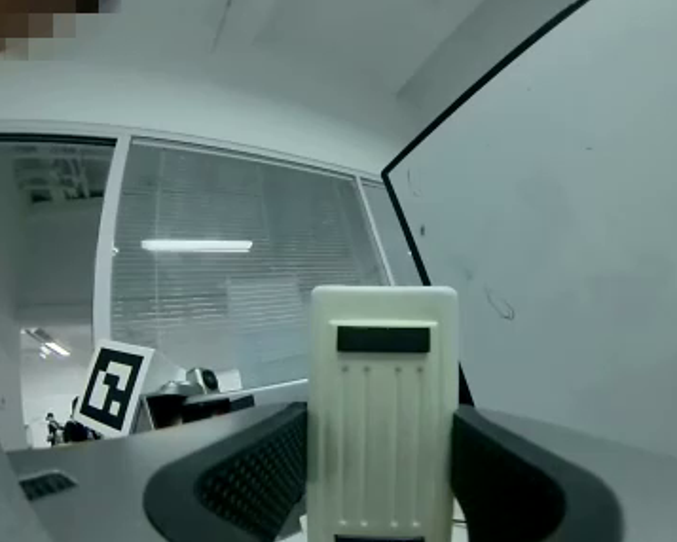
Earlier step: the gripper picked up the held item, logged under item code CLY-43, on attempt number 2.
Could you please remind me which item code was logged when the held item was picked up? The item code was CLY-43.
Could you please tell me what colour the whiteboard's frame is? The whiteboard's frame is black.
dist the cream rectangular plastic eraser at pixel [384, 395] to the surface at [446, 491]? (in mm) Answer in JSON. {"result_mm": 39}
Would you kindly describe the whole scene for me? This is an indoor, office-like room seen from a gripper's camera, with a pale rectangular object held upright between two dark fingers. A large board with a few faint marks stands on the right, and a glass partition with blinds is behind. A black-and-white square marker card and some assorted items sit on the left.
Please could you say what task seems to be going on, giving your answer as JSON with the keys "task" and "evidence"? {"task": "possibly wiping marks off a whiteboard", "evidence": "a pale rectangular object that looks like an eraser is held in the gripper near a board with a few dark marks"}
